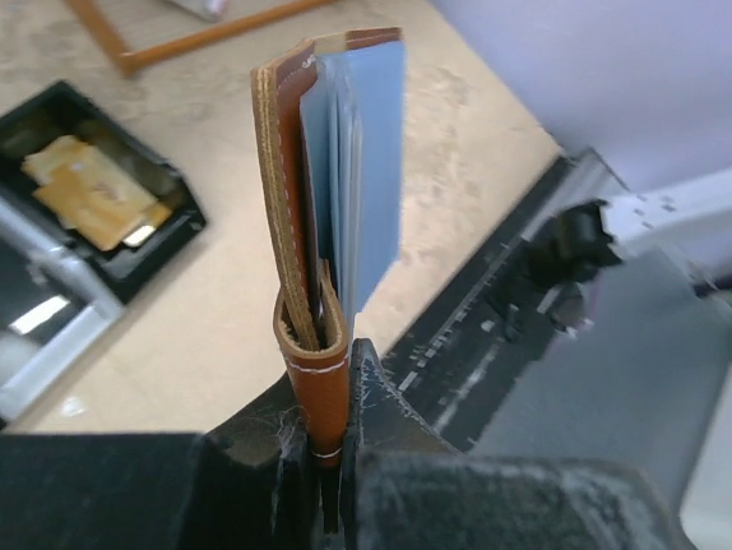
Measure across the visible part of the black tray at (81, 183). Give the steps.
Physical size ≈ 11.7 cm
Opposite edges: (42, 229), (125, 132)
Apparent size = sqrt((125 - 42)^2 + (229 - 132)^2) = 128 px
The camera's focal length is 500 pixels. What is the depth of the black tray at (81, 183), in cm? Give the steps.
Depth = focal length * physical size / apparent size = 500 * 11.7 / 128 = 45.7 cm
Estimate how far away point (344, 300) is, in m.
0.099
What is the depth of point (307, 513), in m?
0.069
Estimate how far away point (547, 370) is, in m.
0.656
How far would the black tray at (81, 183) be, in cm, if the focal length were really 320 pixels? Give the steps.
Depth = focal length * physical size / apparent size = 320 * 11.7 / 128 = 29.2 cm
